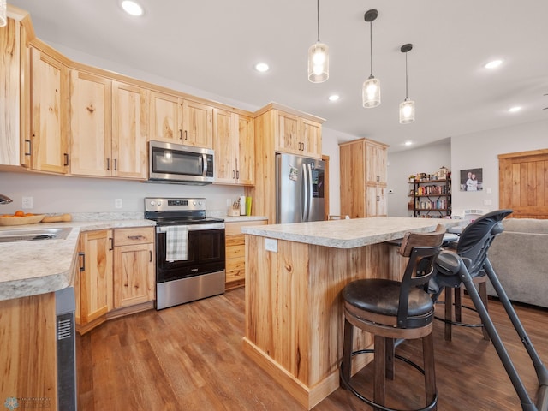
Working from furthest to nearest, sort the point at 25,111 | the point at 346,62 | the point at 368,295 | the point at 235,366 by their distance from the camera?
the point at 346,62 > the point at 25,111 > the point at 235,366 > the point at 368,295

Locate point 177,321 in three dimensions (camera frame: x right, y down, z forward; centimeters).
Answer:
(-90, 108, 226)

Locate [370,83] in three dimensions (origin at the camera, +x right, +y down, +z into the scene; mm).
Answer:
(842, -1066, 2113)

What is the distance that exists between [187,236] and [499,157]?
6.66m

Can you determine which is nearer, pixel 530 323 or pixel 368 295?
pixel 368 295

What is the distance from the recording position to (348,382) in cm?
129

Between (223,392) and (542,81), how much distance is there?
5276mm

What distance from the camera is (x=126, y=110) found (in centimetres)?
261

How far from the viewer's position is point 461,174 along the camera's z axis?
230 inches

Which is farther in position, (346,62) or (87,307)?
(346,62)

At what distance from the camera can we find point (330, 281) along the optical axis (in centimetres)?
139

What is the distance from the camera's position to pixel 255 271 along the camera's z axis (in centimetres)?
163

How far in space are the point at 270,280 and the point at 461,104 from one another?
4.66 metres

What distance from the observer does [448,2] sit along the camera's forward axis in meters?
2.02

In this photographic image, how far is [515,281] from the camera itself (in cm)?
246

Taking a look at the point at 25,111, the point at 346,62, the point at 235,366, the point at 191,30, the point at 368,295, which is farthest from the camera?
the point at 346,62

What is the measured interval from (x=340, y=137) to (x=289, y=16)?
150 inches

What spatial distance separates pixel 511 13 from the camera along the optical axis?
84.7 inches

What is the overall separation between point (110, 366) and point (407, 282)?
74.8 inches

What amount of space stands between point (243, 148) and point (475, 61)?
3.03 metres

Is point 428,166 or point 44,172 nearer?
point 44,172

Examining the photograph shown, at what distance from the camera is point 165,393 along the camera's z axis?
1.39 m

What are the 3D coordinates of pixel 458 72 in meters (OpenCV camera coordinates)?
(2.36, -1.70, 3.09)
